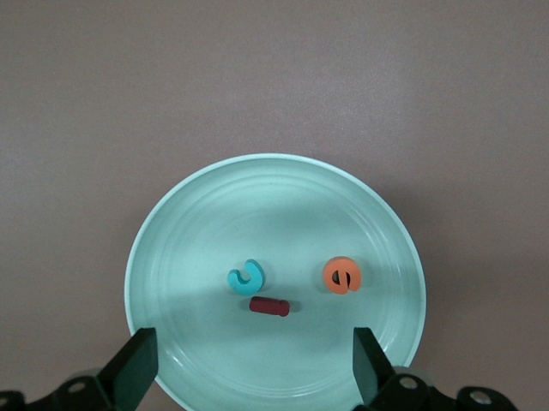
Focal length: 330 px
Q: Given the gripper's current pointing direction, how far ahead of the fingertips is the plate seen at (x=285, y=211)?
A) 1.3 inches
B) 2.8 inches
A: B
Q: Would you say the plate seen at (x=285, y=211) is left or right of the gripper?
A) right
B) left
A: A
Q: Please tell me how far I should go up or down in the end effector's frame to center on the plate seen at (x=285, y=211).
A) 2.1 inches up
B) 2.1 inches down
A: A
